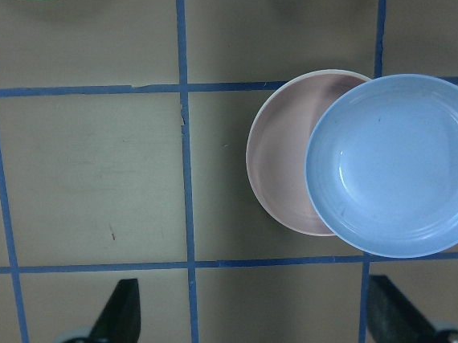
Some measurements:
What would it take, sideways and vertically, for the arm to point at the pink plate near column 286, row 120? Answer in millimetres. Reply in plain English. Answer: Lining up the fingers on the pink plate means moving them 67 mm right and 62 mm up.
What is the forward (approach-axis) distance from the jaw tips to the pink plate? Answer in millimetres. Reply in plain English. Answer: The pink plate lies ahead of the gripper tips, along the gripper axis, by 319 mm.
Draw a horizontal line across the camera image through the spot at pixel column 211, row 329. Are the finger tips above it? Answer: Yes.
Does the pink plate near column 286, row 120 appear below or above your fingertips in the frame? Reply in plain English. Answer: In the frame, the pink plate near column 286, row 120 is above the fingertips.
